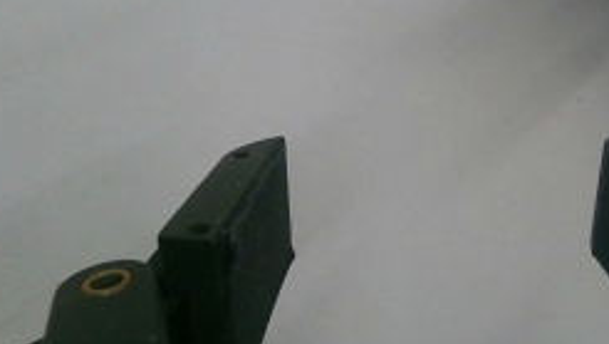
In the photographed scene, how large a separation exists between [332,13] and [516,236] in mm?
120

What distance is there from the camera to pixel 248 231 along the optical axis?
3.25 inches

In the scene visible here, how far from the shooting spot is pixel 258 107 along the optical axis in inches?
7.71

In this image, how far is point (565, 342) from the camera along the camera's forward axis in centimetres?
18.3

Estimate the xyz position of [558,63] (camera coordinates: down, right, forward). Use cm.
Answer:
(-5.6, 13.0, 25.8)

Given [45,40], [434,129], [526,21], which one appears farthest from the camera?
[526,21]

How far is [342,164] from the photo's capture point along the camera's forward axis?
19.4 cm

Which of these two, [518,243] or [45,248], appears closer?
[45,248]

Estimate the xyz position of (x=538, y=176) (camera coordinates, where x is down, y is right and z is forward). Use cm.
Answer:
(0.2, 10.0, 21.7)

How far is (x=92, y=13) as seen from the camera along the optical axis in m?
0.197

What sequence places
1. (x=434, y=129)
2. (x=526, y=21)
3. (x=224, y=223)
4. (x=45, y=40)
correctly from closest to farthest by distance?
1. (x=224, y=223)
2. (x=45, y=40)
3. (x=434, y=129)
4. (x=526, y=21)

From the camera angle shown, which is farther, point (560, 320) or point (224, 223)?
point (560, 320)

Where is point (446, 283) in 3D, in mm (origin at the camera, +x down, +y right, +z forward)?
(39, 50, 182)

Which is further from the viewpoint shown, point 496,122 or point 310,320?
point 496,122

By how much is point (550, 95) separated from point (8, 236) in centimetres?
22.2

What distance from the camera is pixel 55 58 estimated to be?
185mm

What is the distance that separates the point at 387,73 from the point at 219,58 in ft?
0.223

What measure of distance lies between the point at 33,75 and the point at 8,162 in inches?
1.21

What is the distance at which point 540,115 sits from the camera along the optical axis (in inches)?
9.30

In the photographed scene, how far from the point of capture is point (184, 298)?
7.6cm

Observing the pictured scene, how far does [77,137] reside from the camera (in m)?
0.174

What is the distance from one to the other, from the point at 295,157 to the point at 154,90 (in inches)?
2.03

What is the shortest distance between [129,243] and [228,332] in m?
0.094
